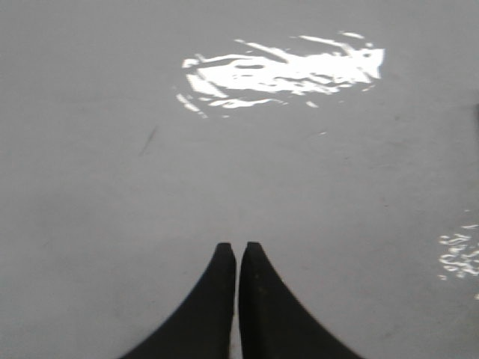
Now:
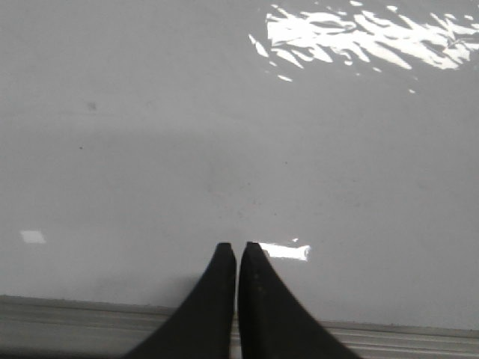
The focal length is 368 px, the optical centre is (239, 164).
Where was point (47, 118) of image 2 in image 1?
out of view
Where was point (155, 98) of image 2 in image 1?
[49, 240]
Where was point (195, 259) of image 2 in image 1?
out of view
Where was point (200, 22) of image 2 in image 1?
[84, 161]
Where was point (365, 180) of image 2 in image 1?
hidden
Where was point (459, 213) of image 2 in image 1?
[336, 286]
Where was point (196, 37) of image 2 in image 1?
[82, 176]
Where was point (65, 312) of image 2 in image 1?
out of view
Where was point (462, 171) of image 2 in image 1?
[331, 248]
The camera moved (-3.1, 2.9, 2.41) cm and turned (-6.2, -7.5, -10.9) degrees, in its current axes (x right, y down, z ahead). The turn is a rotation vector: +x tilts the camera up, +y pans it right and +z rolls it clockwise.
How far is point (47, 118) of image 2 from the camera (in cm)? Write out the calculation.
Same point in image 1: out of view, so can't triangulate
Depth by eye ≈ 15.7 cm
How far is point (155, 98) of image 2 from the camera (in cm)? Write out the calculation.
Same point in image 1: (49, 240)
Lens distortion: small
Corrected for the turn = (49, 240) rotated by (6.2, 7.5, 10.9) degrees = (102, 166)
Parallax in y = 166 − 98 = 68 px
Pixels from centre = 166 − 164 = 2 px
Depth = (focal length × move down − pixels from centre × move ahead) / parallax = (368 × 2.9 − 2 × 2.41) / 68 = (1067.2 − 4.82) / 68 = 1062.38 / 68 = 15.6 cm
